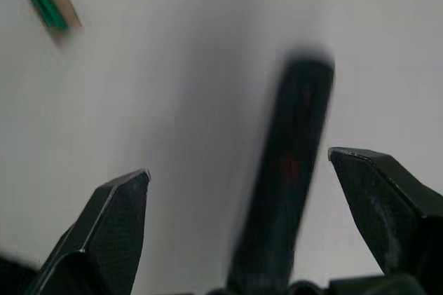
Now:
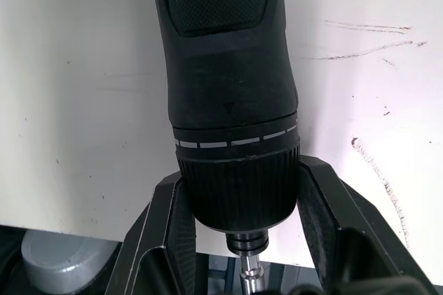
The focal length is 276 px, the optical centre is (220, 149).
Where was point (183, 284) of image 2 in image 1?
on the gripper
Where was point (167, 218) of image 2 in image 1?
on the gripper
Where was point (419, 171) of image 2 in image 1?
out of view
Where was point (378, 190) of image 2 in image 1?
out of view
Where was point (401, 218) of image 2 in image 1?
out of view
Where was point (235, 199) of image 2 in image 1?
out of view
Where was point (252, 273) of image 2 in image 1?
out of view
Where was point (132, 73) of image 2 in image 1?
[201, 233]
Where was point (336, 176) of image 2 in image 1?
on the gripper
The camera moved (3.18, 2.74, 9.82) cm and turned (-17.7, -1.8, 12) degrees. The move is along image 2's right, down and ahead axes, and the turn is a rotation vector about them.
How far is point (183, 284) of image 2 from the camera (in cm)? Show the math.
Match in image 1: it moves with the camera, so can't triangulate
Depth ≈ 6.9 cm
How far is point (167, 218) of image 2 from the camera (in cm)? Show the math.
Match in image 1: it moves with the camera, so can't triangulate
Depth ≈ 6.9 cm
